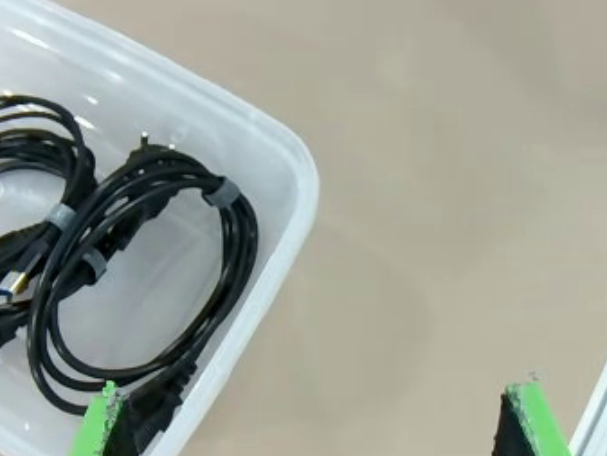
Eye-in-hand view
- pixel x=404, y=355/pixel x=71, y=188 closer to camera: Pixel x=71, y=188
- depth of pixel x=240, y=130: 13.2 inches
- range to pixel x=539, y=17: 19.8 inches
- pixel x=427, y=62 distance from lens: 18.9 inches
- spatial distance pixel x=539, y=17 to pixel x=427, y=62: 4.6 inches
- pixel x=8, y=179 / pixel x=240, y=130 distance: 7.8 inches
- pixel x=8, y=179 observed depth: 16.8 inches
